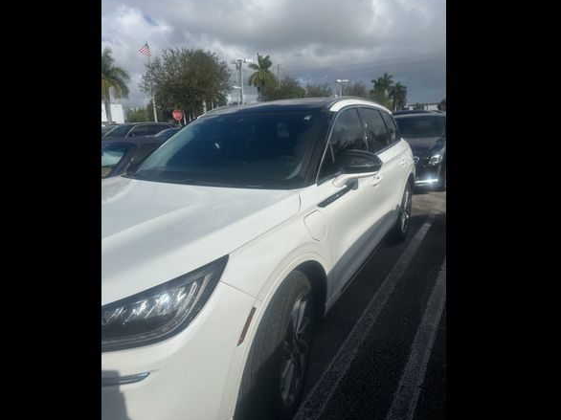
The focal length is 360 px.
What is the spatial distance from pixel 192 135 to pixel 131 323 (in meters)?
2.07

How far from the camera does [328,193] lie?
7.87 ft

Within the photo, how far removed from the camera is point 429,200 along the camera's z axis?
7503mm

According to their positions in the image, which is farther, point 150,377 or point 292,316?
point 292,316

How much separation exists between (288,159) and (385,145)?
6.98 feet

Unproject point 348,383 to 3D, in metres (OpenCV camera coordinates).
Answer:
(0.44, 1.12, 2.37)

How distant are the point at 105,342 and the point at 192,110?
25917mm

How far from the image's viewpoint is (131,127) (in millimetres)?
14303

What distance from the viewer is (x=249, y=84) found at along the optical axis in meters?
41.2

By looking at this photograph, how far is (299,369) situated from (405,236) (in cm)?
336

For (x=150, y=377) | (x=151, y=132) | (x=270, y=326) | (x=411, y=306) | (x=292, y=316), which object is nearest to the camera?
(x=150, y=377)

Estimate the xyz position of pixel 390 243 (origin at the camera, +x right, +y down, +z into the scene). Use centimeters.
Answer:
(145, 44, 485)

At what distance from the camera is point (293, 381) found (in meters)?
2.09

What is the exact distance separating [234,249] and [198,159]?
52.5 inches

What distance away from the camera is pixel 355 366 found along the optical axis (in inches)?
99.2

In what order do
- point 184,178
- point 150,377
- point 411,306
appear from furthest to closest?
point 411,306 → point 184,178 → point 150,377

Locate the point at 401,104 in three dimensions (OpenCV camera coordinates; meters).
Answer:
(23.04, -20.04, 69.66)

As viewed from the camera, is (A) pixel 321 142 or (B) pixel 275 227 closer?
(B) pixel 275 227

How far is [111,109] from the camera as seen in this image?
3228 centimetres

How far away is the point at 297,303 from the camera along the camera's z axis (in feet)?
6.71

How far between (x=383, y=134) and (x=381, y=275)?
1654 millimetres

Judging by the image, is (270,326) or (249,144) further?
(249,144)

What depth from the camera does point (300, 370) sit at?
2.16 m
